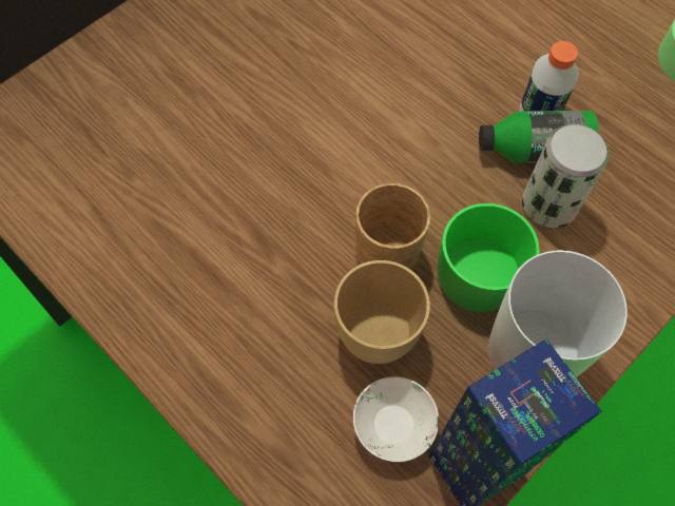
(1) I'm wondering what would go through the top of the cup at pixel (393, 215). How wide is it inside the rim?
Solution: 72 mm
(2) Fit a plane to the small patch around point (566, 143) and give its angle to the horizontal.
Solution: 0°
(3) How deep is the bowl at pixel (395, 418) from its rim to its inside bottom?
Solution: 26 mm
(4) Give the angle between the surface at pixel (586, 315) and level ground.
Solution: 87°
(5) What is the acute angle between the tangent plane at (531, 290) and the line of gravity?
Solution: 3°
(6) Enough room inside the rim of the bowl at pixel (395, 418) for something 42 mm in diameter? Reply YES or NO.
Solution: YES
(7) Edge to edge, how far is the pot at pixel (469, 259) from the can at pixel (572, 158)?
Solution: 44 mm
